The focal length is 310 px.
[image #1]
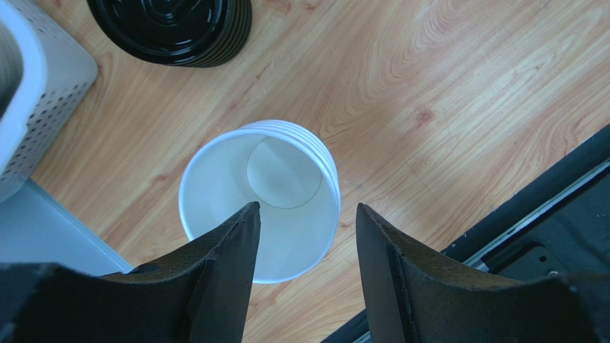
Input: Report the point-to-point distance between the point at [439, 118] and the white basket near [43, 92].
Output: 312 mm.
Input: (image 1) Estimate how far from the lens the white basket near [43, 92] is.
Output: 211 mm.
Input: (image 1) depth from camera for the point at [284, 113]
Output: 297 mm.
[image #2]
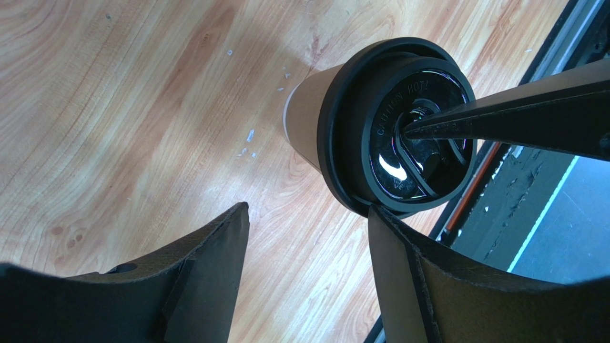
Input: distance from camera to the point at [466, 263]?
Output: 81 mm.
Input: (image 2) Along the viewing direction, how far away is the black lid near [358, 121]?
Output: 127 mm.
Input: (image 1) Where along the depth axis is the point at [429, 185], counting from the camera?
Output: 300 mm.
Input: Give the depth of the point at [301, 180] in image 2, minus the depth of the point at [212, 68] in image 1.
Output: -56 mm.
